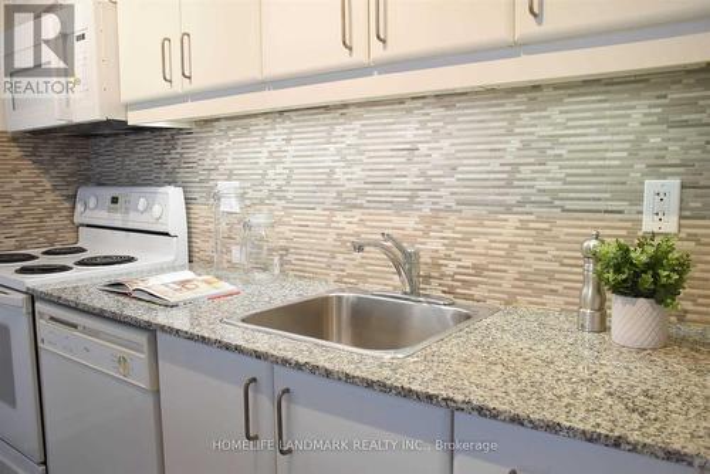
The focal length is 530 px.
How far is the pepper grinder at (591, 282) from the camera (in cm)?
122.5
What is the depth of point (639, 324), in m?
1.099
